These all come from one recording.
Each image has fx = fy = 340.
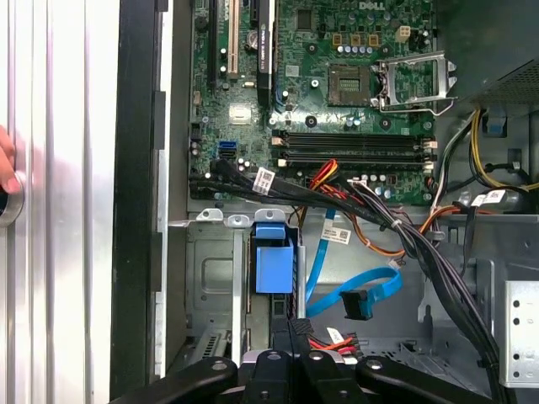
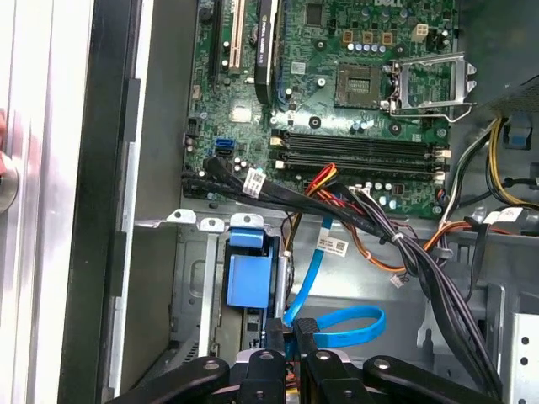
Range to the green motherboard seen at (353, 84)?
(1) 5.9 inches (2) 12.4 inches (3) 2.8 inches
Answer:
2
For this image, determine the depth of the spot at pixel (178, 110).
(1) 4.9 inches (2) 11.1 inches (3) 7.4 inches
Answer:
2
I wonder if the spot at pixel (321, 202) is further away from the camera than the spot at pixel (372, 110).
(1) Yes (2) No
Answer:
2
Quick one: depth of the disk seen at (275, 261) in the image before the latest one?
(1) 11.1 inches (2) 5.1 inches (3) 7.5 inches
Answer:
3
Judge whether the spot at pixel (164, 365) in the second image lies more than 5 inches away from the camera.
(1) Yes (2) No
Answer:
1
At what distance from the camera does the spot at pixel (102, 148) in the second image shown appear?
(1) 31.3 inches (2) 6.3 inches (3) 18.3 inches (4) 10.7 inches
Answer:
2
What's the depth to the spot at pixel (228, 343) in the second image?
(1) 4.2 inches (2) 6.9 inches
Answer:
2
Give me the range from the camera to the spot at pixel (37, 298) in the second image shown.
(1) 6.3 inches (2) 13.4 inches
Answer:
2
